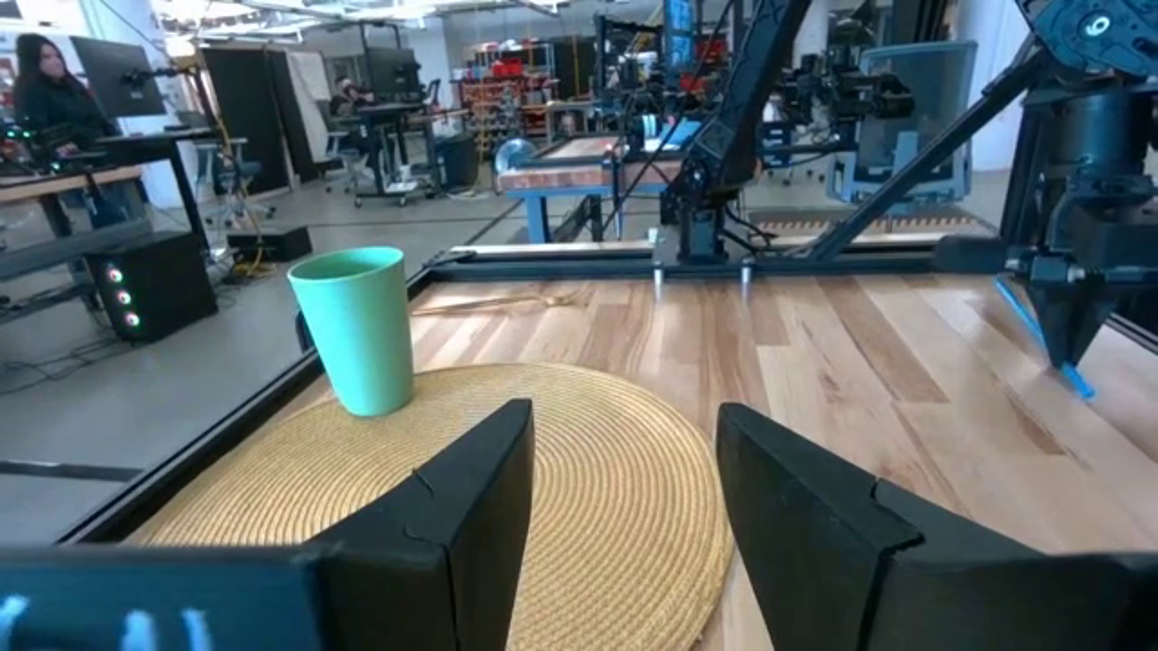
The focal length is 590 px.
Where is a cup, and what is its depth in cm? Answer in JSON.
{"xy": [348, 283], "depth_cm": 41.6}
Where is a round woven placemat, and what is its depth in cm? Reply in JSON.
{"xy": [628, 543], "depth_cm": 32.4}
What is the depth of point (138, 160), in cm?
295.3
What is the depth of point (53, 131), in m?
2.76
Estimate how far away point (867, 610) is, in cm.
6.3
